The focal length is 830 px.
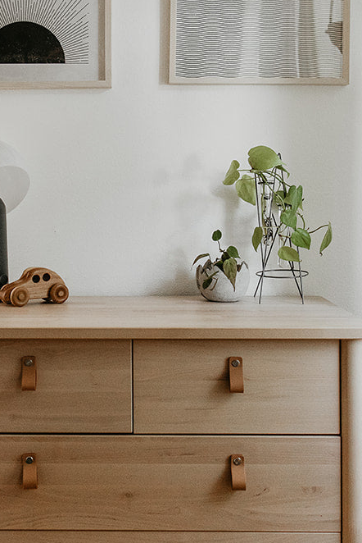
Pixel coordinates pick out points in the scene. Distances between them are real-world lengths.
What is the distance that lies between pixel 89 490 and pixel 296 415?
41 centimetres

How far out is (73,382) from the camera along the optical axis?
5.18 feet

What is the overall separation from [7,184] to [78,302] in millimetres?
319

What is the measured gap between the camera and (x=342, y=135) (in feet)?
6.73

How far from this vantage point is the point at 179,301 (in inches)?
76.5

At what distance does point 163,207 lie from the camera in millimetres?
2044

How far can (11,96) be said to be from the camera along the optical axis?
200cm

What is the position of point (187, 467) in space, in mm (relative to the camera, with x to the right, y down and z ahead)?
(9, 366, 1608)

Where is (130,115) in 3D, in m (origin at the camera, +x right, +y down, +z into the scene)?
(-0.12, -0.39, 2.02)

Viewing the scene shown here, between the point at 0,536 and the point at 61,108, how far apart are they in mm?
995

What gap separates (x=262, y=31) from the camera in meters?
2.00

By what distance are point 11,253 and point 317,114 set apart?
83 cm

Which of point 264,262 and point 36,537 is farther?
point 264,262

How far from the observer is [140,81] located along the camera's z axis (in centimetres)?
201

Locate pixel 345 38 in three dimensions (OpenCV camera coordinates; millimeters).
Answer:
(397, -567, 2008)

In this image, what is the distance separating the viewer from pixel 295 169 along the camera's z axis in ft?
6.73

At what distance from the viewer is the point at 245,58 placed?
2003 mm

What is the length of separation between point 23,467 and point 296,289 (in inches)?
32.8

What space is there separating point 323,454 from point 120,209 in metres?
0.77

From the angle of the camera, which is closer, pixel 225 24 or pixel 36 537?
pixel 36 537

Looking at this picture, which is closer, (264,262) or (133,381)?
(133,381)
